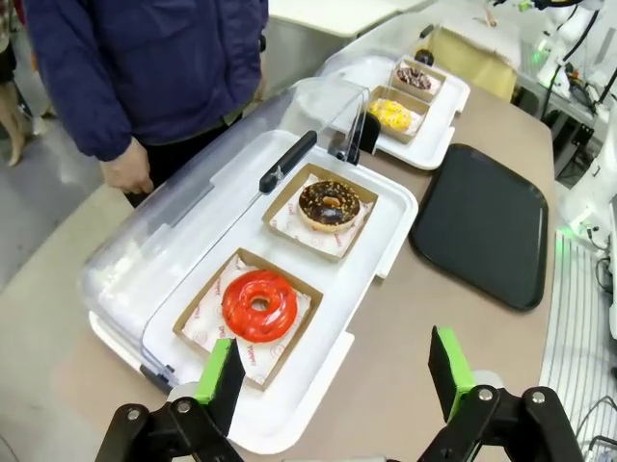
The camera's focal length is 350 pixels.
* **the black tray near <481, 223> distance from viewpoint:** 581 millimetres
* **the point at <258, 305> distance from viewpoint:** 414 millimetres
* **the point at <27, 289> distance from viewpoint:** 1230 millimetres
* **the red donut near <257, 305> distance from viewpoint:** 414 millimetres
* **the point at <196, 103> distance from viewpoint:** 568 millimetres
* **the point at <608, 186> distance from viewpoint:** 635 millimetres
